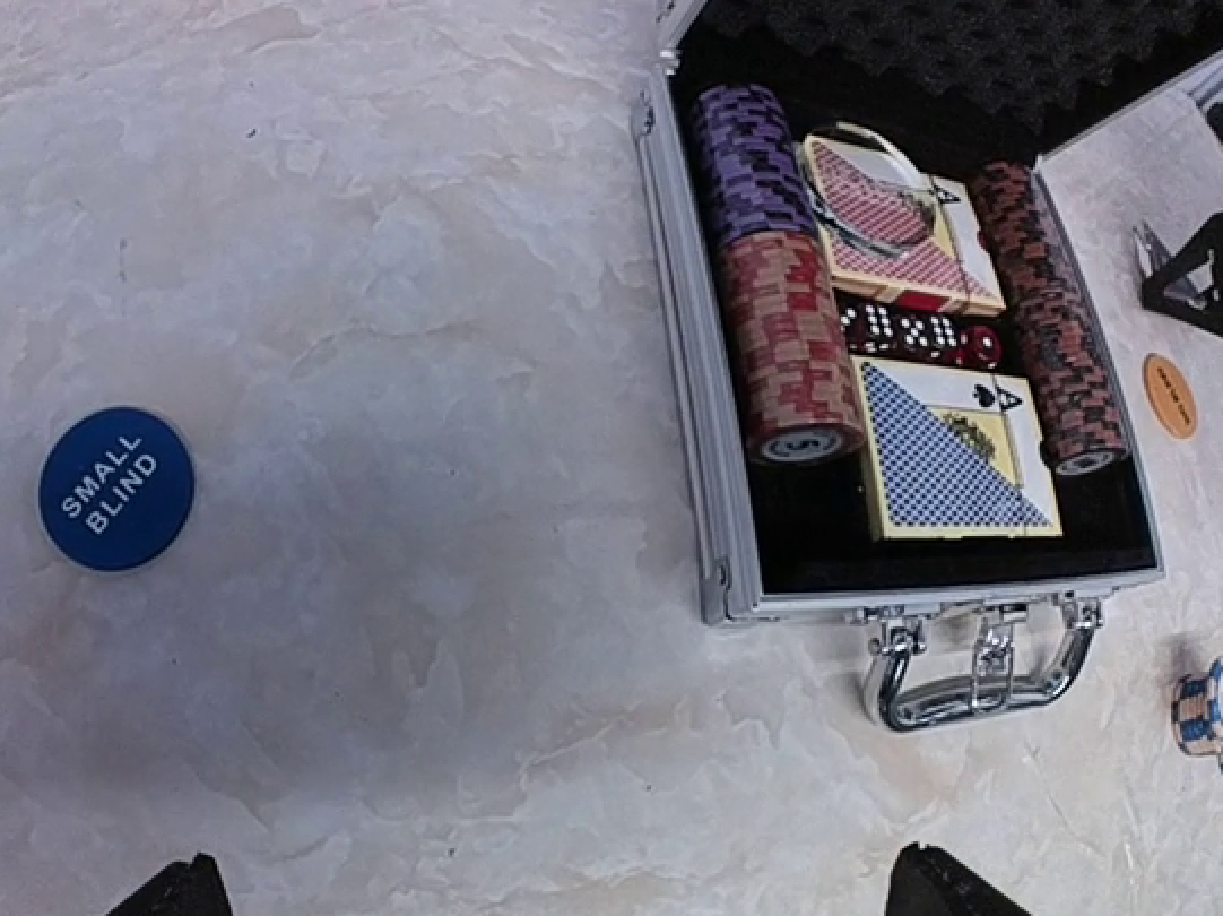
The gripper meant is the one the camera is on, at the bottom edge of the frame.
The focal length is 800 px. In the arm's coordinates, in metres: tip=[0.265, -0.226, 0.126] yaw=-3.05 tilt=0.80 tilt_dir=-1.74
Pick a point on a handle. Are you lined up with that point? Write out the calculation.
Handle: at (991, 693)
Going straight down, the gripper lands at: (441, 833)
Offset right in the image ≈ 0.185 m
Offset up in the image ≈ 0.031 m
Image right, in the arm's axes = (cos(yaw), sin(yaw)) = (cos(-3.05), sin(-3.05)) = (-0.996, -0.091)
Image up, in the arm's axes = (-sin(yaw), cos(yaw)) = (0.091, -0.996)
Move = offset right · image right + offset up · image up = 0.185 · (-0.996, -0.091) + 0.031 · (0.091, -0.996) = (-0.181, -0.048) m
Target = tip + move = (0.265, -0.226) + (-0.181, -0.048) = (0.084, -0.274) m
Length of the move = √((-0.181)² + (-0.048)²) = 0.187 m
Lined up (within 0.02 m)? 0.187 ≥ 0.02, so no
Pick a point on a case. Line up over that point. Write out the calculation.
Case: at (977, 66)
Going straight down, the gripper lands at: (441, 833)
Offset right in the image ≈ 0.206 m
Offset up in the image ≈ 0.277 m
Image right, in the arm's axes = (cos(yaw), sin(yaw)) = (cos(-3.05), sin(-3.05)) = (-0.996, -0.091)
Image up, in the arm's axes = (-sin(yaw), cos(yaw)) = (0.091, -0.996)
Move = offset right · image right + offset up · image up = 0.206 · (-0.996, -0.091) + 0.277 · (0.091, -0.996) = (-0.180, -0.295) m
Target = tip + move = (0.265, -0.226) + (-0.180, -0.295) = (0.085, -0.521) m
Length of the move = √((-0.180)² + (-0.295)²) = 0.346 m
Lined up before moving (within 0.02 m)? 0.346 ≥ 0.02, so no
